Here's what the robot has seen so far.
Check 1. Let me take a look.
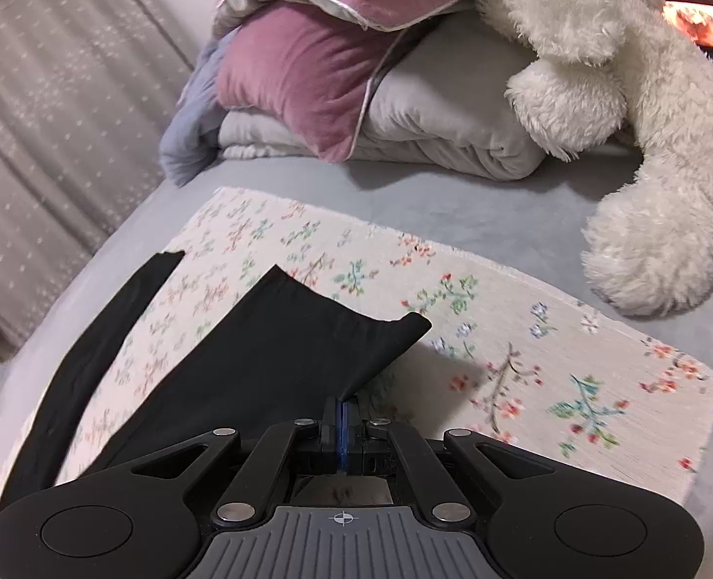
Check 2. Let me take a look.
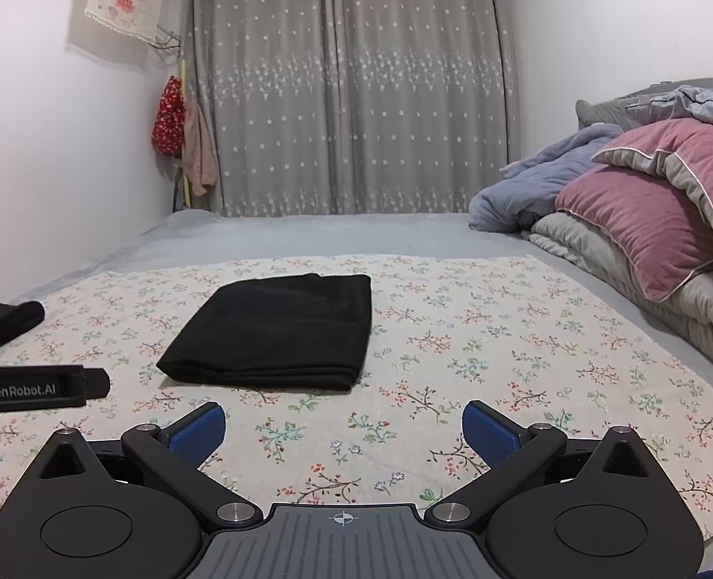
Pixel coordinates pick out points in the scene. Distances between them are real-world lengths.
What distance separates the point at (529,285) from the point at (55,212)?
6.3 ft.

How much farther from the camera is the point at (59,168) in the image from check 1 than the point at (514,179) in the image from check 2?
1.6 ft.

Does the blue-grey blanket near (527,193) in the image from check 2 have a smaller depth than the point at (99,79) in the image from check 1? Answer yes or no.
Yes.

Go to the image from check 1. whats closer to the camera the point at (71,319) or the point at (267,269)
The point at (267,269).

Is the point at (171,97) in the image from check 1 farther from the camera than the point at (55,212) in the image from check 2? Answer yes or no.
Yes.

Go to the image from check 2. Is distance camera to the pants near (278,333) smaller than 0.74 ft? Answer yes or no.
No.

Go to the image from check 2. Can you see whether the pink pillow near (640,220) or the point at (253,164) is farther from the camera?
The point at (253,164).

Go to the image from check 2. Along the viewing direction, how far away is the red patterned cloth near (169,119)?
6.8 ft.

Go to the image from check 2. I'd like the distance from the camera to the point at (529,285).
2.0 ft.

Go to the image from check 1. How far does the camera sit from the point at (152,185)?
6.5 ft.

